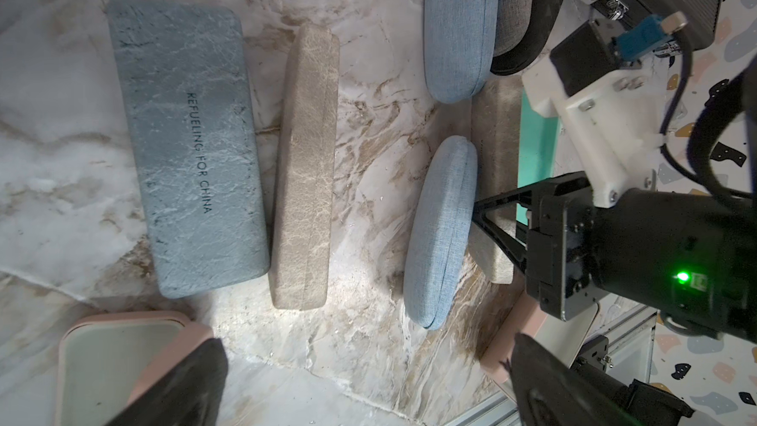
1. Is the beige case at (304, 170) still farther away than 8 inches along the line the tool tip is pointing?
Nope.
2. Measure how far the grey-blue case at (188, 152) is from the gripper's fingertips. Answer in inches.
5.7 inches.
3. To grab the light blue fabric case at (441, 232), do I steer left or right?
Right.
4. To point my fingers straight at the beige case at (304, 170), up or down in my image?
Up.
5. In this picture, the beige case at (304, 170) is left of the gripper or right?
Left.
6. Going 3.2 inches along the direction the fingers point: short of the light blue fabric case at (441, 232) still?
Yep.
